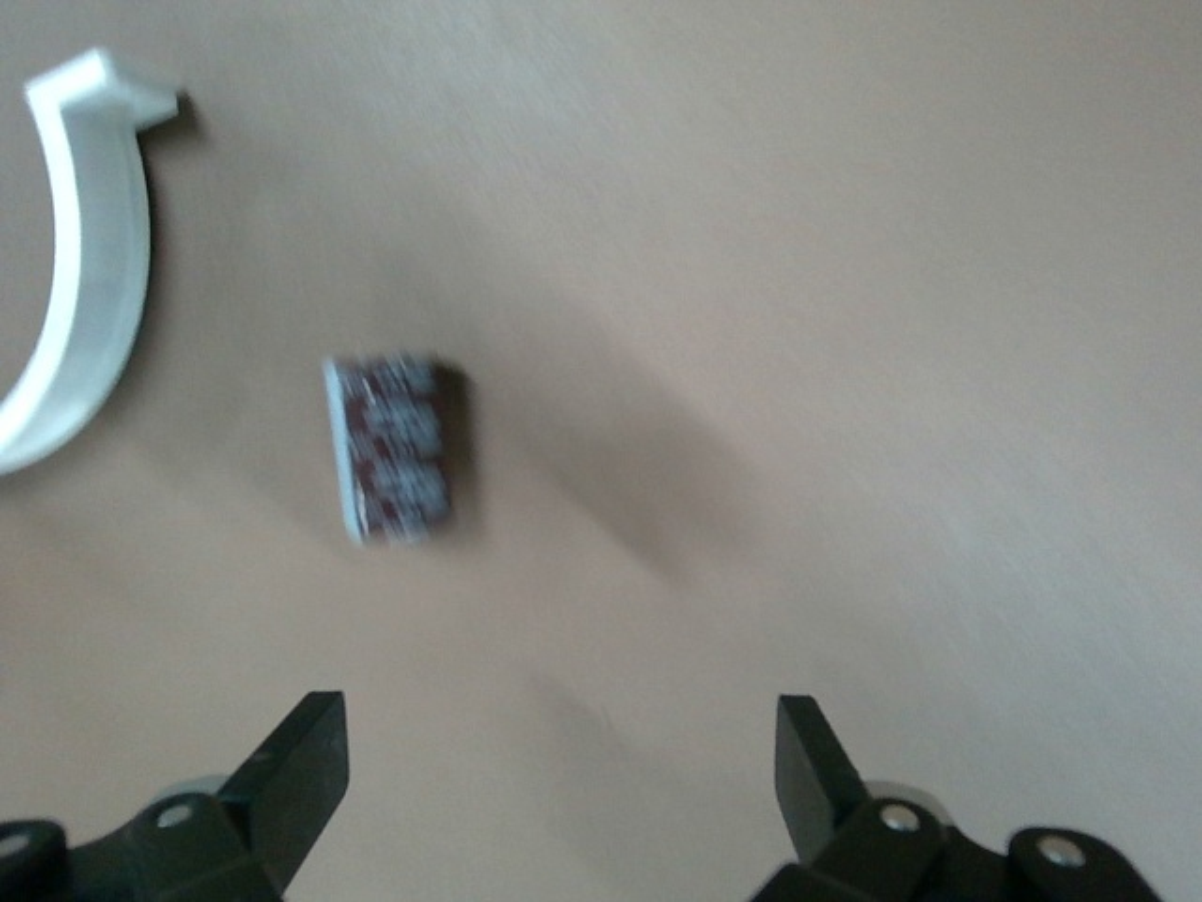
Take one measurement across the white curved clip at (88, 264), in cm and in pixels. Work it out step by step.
True span ≈ 10.9 cm
Opposite edges: (74, 435), (106, 51)
Span in pixels = √((106 - 74)² + (435 - 51)²) = 385 px
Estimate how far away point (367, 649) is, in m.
0.224
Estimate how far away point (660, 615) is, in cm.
20.9
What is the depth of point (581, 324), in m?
0.196
